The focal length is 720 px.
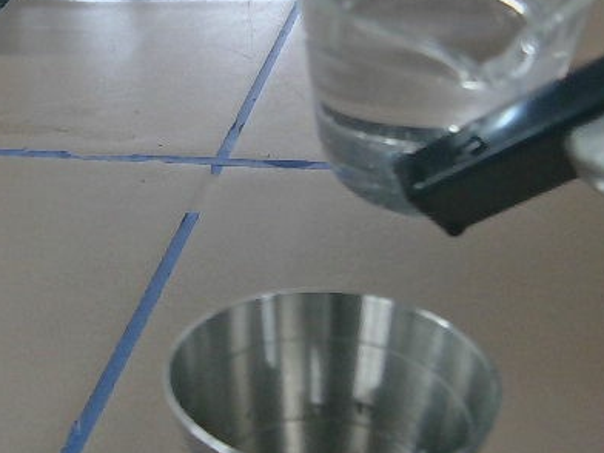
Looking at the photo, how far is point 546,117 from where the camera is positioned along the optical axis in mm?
119

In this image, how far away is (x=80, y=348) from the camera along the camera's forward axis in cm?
40.3

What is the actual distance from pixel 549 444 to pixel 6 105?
565 millimetres

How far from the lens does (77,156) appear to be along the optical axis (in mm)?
586

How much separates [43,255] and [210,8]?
1.616ft

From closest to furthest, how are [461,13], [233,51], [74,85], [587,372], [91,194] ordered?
[461,13], [587,372], [91,194], [74,85], [233,51]

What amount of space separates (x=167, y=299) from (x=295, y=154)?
0.18 meters

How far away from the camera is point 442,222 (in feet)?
0.46

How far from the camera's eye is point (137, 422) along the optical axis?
14.15 inches

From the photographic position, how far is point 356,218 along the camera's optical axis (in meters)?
0.49

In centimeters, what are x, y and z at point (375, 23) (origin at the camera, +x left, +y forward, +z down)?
(-1.2, 11.8, -3.3)

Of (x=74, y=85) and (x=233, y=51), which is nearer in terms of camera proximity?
(x=74, y=85)

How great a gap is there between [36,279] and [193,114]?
0.24 m

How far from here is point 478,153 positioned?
0.12 metres

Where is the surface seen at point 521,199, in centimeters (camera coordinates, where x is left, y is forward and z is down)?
(-4.0, 13.2, -0.5)

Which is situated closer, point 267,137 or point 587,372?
point 587,372

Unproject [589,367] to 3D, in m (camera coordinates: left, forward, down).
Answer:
(-0.146, 0.377, 0.072)

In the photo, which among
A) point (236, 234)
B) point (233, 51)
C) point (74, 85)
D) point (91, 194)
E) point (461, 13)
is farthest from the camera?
point (233, 51)

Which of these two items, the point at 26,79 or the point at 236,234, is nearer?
the point at 236,234

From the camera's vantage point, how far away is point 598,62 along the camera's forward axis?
0.12 meters

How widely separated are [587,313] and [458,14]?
0.33 m

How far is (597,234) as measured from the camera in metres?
0.47

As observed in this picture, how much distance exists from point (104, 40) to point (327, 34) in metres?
0.74
